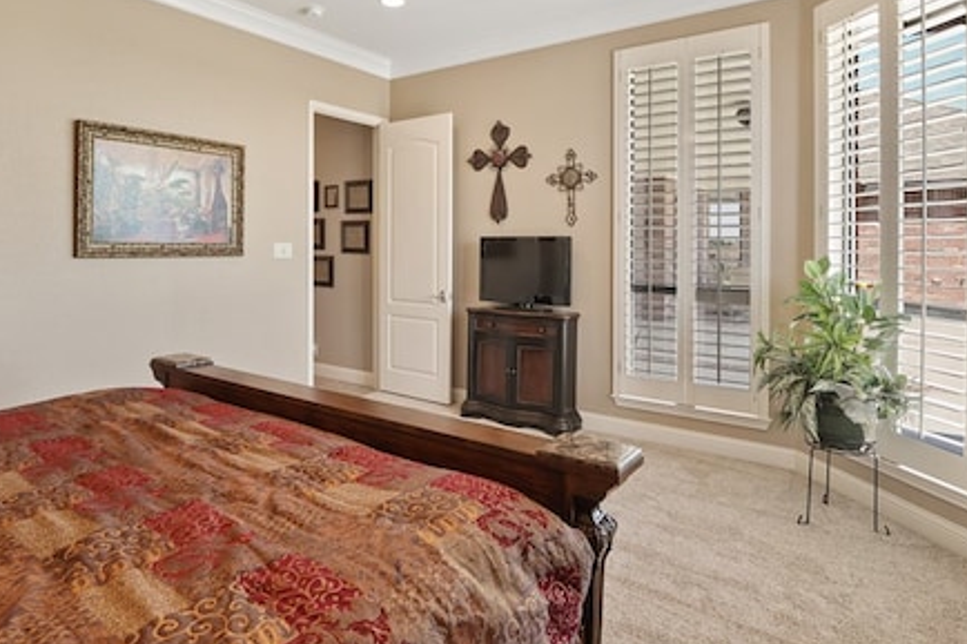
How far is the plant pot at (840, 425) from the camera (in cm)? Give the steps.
Endpoints: (834, 394), (834, 450)
Real size ≈ 25.3 cm
Size in pixels = 450 - 394 = 56 px
Focal length ≈ 590 px
Distance from the camera = focal length × real size / size in pixels = 590 × 25.3 / 56 = 266.6 cm
